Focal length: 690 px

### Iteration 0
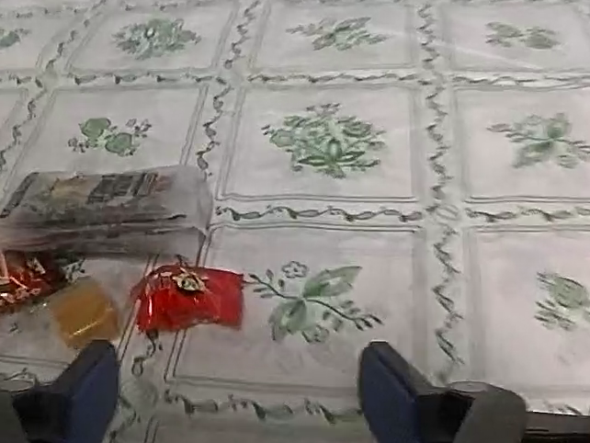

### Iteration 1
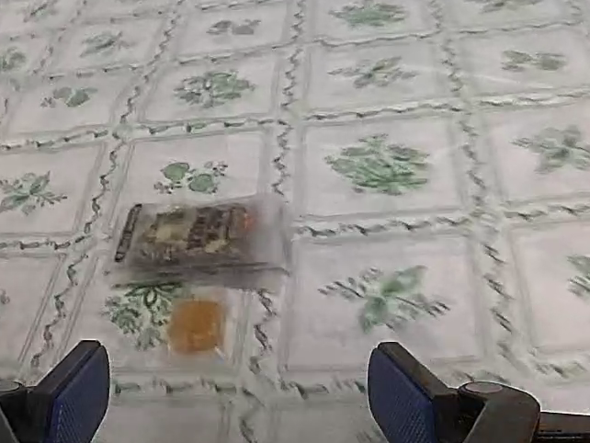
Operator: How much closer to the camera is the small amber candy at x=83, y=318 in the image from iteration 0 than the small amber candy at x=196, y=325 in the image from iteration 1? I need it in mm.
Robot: 50
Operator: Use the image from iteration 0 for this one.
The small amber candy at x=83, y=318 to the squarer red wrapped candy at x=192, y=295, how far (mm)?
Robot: 40
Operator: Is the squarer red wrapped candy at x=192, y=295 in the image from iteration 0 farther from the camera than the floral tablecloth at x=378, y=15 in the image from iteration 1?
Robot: nope
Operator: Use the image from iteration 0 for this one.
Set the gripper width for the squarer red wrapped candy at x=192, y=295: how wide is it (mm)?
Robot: 22
